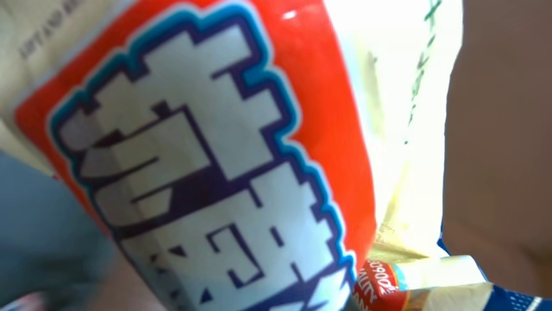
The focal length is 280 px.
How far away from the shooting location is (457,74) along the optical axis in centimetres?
52.1

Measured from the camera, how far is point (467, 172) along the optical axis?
74.8cm

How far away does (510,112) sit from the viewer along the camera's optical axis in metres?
0.562

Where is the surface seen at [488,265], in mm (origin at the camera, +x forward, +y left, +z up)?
(893, -682, -352)

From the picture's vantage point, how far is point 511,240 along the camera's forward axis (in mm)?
995

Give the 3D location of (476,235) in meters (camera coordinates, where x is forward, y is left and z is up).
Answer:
(0.931, -0.670, -0.266)

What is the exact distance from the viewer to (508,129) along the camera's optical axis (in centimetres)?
59.5

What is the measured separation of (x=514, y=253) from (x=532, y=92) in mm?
744

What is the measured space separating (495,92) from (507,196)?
0.420 meters

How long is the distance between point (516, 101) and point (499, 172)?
25.7cm

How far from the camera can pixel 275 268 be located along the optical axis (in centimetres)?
6.2

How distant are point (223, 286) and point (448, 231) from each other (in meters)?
1.016

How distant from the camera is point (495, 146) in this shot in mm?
647

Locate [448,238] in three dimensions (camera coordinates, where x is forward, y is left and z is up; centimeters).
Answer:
(87.0, -53.9, -25.6)

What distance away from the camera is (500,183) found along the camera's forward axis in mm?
750

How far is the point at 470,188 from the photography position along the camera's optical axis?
2.634 ft

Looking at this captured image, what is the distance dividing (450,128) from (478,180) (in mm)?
240
